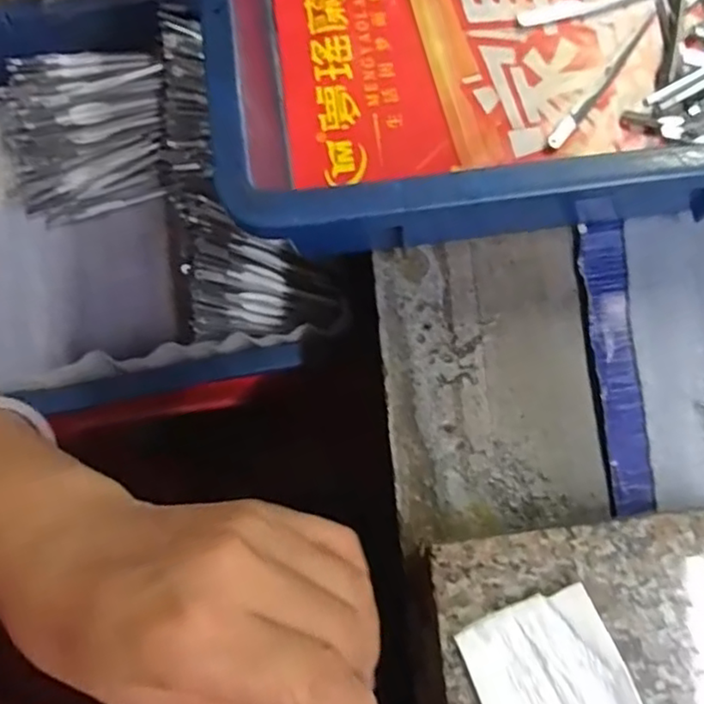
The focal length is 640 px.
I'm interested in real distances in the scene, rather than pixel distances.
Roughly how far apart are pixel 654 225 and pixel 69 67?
44.3 centimetres

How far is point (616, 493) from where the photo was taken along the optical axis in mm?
280

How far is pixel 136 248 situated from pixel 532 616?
41.2 cm

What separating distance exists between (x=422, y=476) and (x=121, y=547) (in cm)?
13.5

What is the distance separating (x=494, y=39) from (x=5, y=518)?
31.3cm

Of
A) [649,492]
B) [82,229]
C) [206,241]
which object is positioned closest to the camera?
[649,492]

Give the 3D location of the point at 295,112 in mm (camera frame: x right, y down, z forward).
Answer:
(-26, -120, 336)

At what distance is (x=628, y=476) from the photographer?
0.282m

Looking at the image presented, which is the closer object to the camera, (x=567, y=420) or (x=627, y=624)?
(x=627, y=624)

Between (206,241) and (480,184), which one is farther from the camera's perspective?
(206,241)

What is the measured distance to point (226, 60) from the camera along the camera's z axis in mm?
264

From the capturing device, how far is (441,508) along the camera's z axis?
0.290 metres

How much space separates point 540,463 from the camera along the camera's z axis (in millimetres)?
290

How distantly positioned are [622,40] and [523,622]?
0.989 ft

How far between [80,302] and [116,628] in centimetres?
38.4

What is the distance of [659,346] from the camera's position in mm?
296

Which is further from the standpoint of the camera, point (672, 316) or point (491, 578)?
point (672, 316)

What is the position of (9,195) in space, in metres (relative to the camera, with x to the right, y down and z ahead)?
(-0.254, -0.117, 0.534)

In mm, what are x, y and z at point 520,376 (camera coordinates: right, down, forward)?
(83, 12, 301)

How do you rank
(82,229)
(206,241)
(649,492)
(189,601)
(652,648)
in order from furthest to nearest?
(82,229) → (206,241) → (649,492) → (652,648) → (189,601)

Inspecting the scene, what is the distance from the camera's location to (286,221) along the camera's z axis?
0.247 metres

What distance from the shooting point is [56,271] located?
53.3cm

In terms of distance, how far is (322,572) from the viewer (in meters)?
0.212
